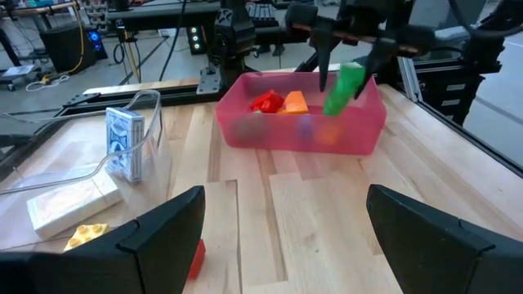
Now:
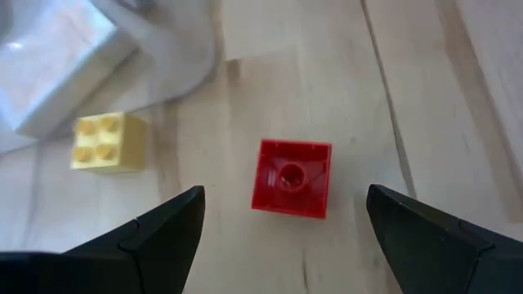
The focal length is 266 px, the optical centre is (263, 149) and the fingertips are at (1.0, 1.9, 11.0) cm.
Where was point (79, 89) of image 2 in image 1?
[86, 213]
